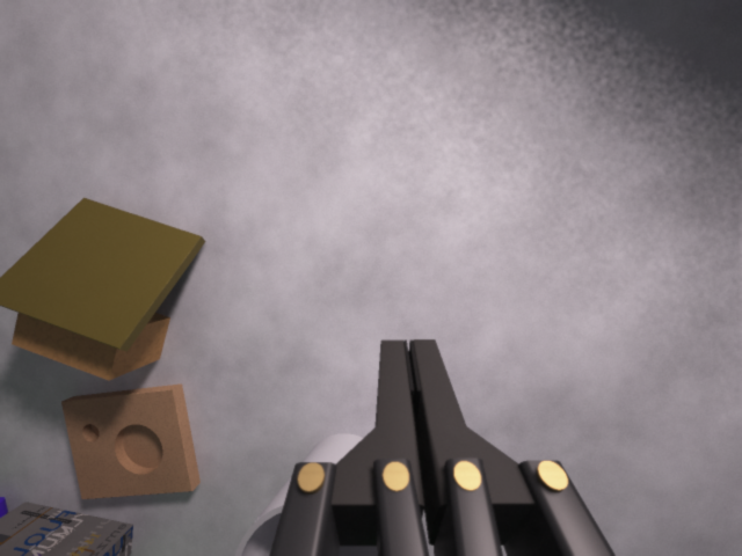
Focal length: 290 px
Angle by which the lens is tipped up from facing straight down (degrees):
6 deg
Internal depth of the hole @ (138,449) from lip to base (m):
0.007 meters
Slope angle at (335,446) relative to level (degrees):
80 deg
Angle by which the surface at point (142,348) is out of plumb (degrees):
0 deg
